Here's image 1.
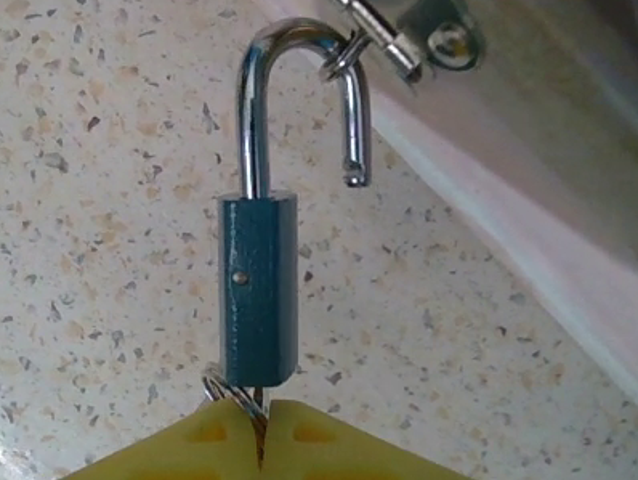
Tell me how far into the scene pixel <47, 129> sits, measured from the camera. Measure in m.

Along the camera's viewing axis, pixel <47, 129> is 0.134 m out.

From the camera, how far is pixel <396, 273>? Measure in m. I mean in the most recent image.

Pixel <396, 273> sits 0.148 m from the camera.

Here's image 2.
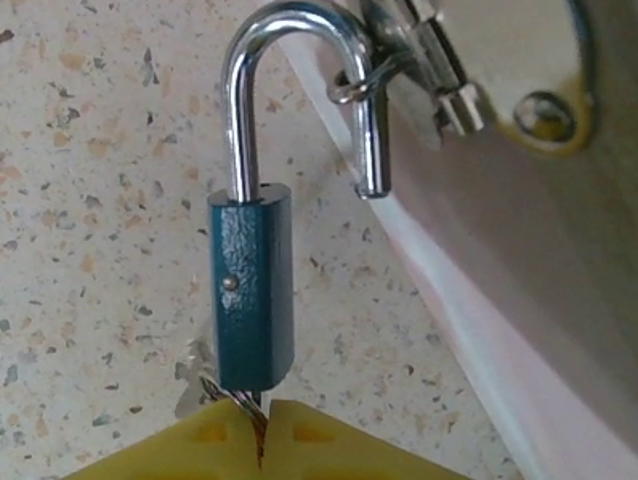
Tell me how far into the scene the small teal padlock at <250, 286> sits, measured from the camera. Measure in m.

The camera sees the small teal padlock at <250, 286> at a depth of 0.079 m.

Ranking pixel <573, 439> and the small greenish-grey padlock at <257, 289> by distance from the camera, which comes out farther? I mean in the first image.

Comparing how far pixel <573, 439> and the small greenish-grey padlock at <257, 289> are from the camera, the farther is pixel <573, 439>.

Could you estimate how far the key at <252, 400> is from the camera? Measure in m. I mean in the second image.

The key at <252, 400> lies at roughly 0.086 m from the camera.

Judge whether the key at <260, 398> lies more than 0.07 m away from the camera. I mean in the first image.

yes

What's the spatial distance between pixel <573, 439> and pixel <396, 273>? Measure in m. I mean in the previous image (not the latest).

From pixel <573, 439> to pixel <396, 273> it is 0.058 m.

